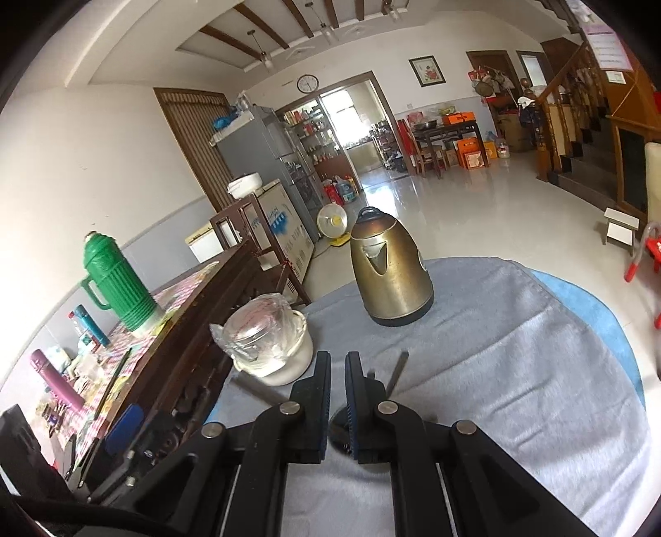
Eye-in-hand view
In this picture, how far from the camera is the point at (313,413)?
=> 0.081 m.
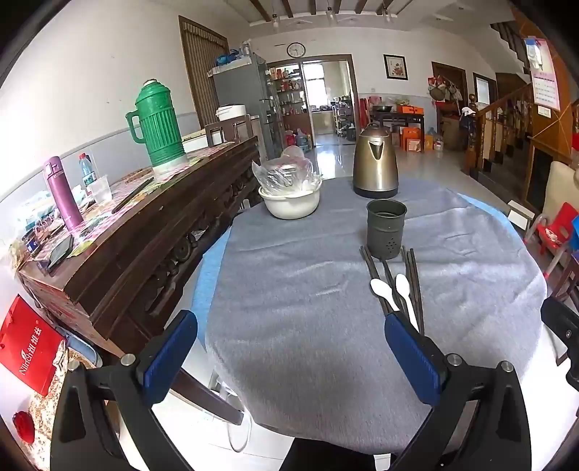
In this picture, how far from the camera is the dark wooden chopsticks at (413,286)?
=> 0.342 m.
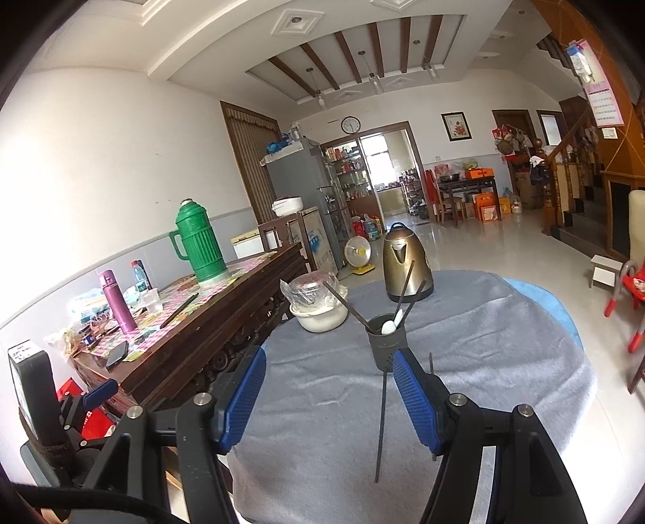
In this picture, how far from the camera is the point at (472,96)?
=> 2.943 m.
